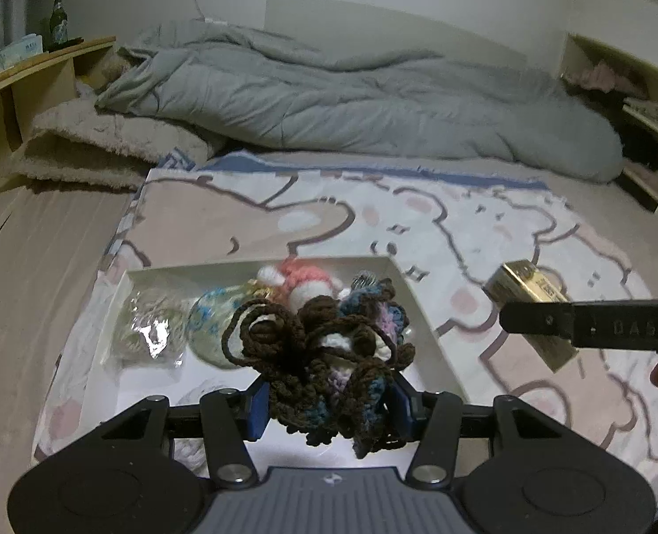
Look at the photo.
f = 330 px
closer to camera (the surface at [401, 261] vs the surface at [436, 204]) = the surface at [401, 261]
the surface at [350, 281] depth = 0.386 m
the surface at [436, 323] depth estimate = 0.364 m
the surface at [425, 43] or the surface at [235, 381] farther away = the surface at [425, 43]
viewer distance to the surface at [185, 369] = 0.286 m
